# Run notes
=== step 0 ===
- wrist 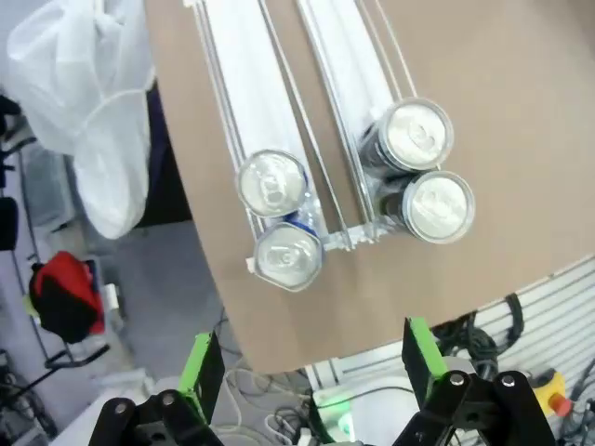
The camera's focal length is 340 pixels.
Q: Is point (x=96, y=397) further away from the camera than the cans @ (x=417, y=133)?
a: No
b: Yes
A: b: Yes
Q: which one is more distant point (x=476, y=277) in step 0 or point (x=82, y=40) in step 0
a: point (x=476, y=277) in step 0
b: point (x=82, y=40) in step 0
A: b: point (x=82, y=40) in step 0
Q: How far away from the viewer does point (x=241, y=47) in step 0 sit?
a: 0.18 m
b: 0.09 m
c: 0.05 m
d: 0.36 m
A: d: 0.36 m
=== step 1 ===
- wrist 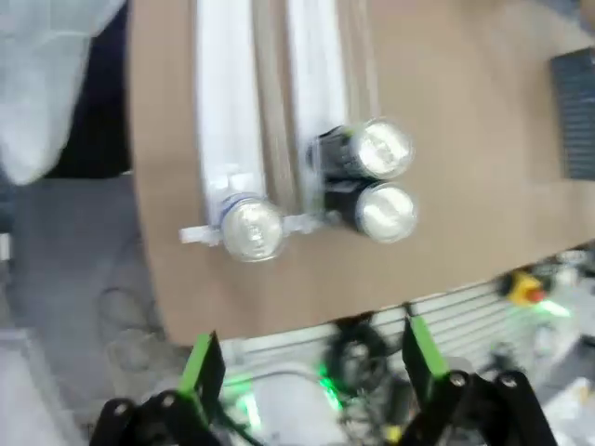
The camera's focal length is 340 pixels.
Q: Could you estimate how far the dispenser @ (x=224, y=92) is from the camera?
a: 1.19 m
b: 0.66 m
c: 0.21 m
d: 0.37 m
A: d: 0.37 m
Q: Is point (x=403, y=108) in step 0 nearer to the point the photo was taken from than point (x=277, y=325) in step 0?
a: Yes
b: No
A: a: Yes
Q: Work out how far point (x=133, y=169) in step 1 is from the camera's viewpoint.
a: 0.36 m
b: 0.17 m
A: a: 0.36 m
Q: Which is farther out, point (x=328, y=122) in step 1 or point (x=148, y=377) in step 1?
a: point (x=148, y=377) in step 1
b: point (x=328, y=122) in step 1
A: a: point (x=148, y=377) in step 1
